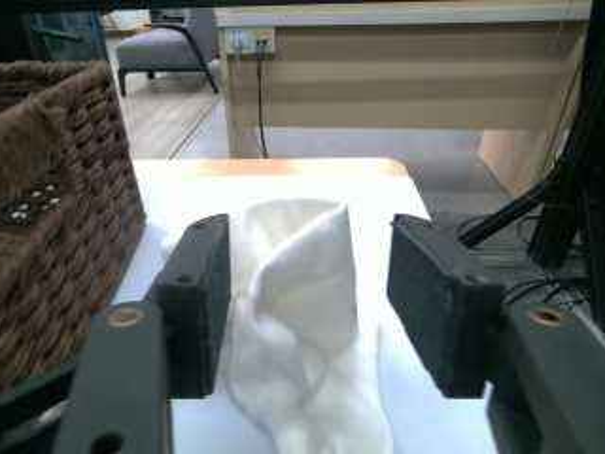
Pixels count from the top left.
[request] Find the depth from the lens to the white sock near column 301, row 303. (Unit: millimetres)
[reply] 167
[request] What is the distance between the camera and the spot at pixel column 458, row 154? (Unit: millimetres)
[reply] 2078
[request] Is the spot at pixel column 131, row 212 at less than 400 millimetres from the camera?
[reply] yes
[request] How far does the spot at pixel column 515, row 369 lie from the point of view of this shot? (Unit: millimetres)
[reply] 67
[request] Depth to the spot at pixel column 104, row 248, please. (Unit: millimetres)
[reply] 237
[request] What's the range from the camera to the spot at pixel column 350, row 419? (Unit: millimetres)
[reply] 168
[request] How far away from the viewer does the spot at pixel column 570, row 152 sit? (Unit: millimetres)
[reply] 1141
